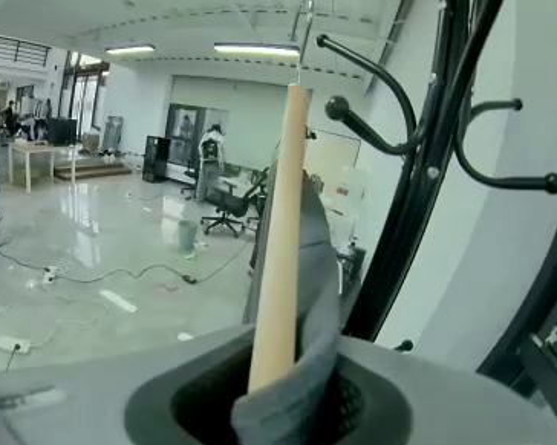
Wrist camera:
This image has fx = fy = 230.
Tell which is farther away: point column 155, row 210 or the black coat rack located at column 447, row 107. point column 155, row 210
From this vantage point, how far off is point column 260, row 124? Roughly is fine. about 414 cm
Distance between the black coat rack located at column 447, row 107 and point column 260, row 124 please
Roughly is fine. about 435 cm
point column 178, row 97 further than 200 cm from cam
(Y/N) Y
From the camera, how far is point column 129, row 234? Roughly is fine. about 246 cm
